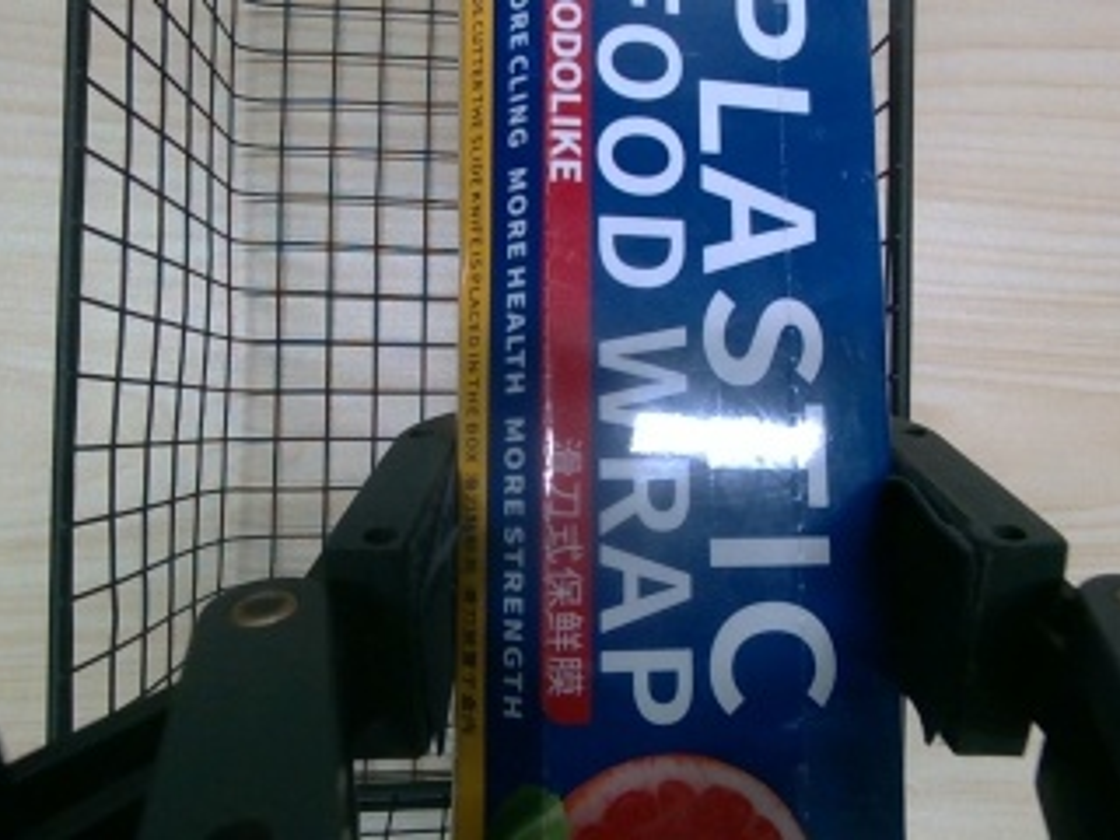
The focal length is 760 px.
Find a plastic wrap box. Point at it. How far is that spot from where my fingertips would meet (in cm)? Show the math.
Where the fingertips would meet: pixel (653, 470), depth ≈ 11.4 cm
Plastic wrap box: pixel (705, 421), depth ≈ 8.0 cm
Ahead = object depth − fingertip depth = 8.0 − 11.4 = -3.4 cm
Right of the fingertips ≈ 0.3 cm
Down from the fingertips ≈ -0.7 cm
Total distance = √(ahead² + right² + down²) = √((-3.4)² + 0.3² + (-0.7)²) = 3.5 cm
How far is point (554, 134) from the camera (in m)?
0.083
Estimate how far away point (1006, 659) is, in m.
0.070
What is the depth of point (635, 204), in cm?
8.3
